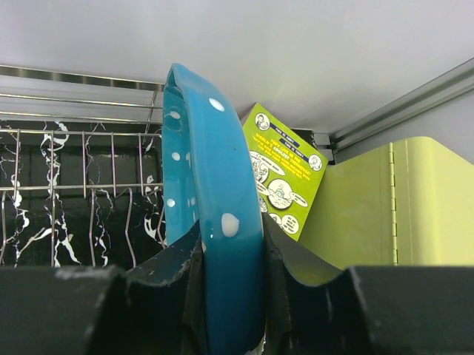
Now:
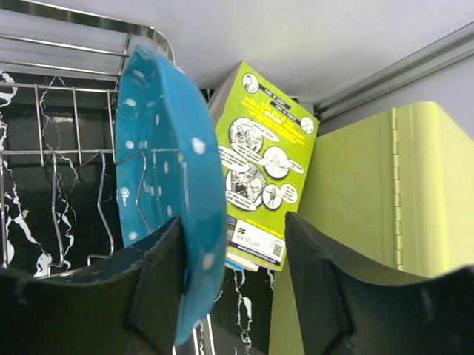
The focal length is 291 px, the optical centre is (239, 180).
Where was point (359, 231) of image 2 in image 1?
[362, 259]
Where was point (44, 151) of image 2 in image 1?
[86, 186]
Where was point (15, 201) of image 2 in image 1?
[63, 227]
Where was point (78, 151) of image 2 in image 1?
[113, 185]
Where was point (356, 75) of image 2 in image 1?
[366, 108]
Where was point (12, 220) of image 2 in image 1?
[60, 242]
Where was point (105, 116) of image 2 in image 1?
[137, 154]
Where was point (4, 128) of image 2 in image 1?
[57, 167]
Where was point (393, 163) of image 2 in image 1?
[391, 194]
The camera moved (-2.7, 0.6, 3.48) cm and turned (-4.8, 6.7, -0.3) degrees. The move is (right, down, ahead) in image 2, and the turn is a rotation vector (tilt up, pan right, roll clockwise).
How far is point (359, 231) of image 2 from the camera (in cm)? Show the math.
Match in image 1: (362, 259)
Lens distortion: small
Without the rotation = (362, 259) rotated by (4.8, -6.7, 0.3) degrees = (321, 231)
Disparity in x = 321 - 359 = -38 px
Pixels from centre = 321 - 239 = 82 px
Depth = (focal length * move right - pixels from centre * move ahead) / disparity = (291 * (-2.7) - 82 * 3.48) / (-38) = (-785.7 - 285.36) / (-38) = -1071.06 / (-38) = 28.2 cm
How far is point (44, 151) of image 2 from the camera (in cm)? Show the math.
Match in image 1: (86, 186)
Lens distortion: small
Without the rotation = (86, 186) rotated by (4.8, -6.7, 0.3) degrees = (39, 160)
Disparity in y = 160 - 151 = 9 px, too small to triangulate
Depth by eye ≈ 27.3 cm
